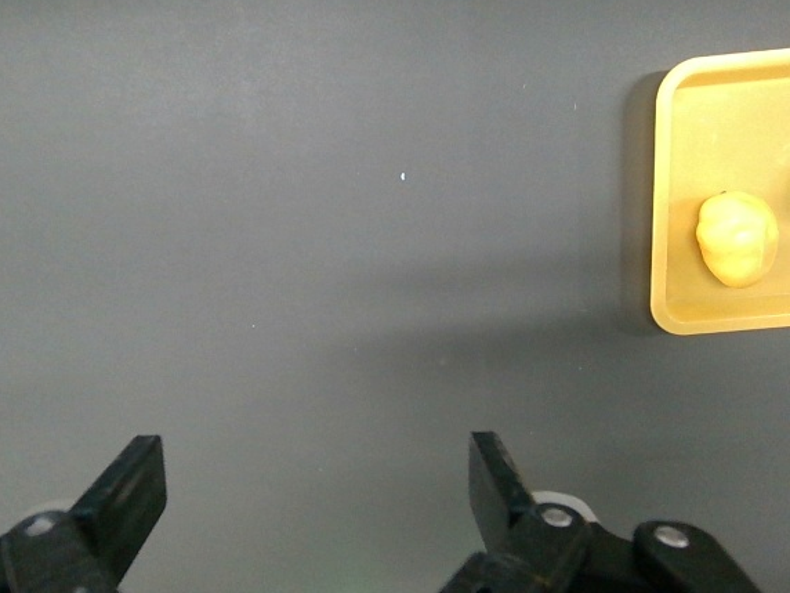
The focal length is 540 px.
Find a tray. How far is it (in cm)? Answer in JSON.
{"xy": [724, 105], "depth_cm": 51.2}
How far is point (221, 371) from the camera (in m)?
0.582
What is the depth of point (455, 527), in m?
0.620
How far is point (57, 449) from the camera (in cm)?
60.5
